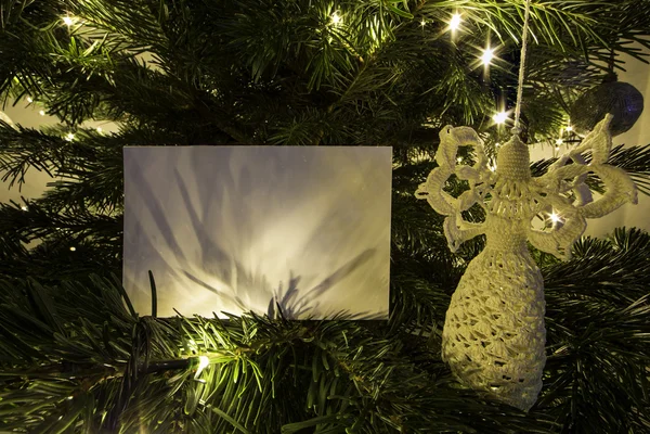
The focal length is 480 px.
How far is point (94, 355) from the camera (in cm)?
17.6
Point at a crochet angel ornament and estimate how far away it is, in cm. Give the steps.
Pixel: (505, 260)
Opposite edges: (481, 388), (527, 148)
Size in the image = √((527 − 481)² + (388 − 148)²) = 244 px
Actual size ≈ 11.2 cm
Distance = focal length × actual size / size in the image = 480 × 11.2 / 244 = 22.0 cm
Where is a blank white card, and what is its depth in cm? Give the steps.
Pixel: (258, 229)
Opposite edges: (126, 225), (388, 233)
Size in the image = √((388 − 126)² + (233 − 225)²) = 262 px
Actual size ≈ 13.6 cm
Distance = focal length × actual size / size in the image = 480 × 13.6 / 262 = 24.9 cm
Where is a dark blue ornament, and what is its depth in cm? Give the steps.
Pixel: (607, 104)
Opposite edges: (571, 116), (642, 99)
Size in the image = √((642 − 571)² + (116 − 99)²) = 73 px
Actual size ≈ 5.8 cm
Distance = focal length × actual size / size in the image = 480 × 5.8 / 73 = 38.1 cm
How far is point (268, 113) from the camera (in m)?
0.338
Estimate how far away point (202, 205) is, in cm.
24.8
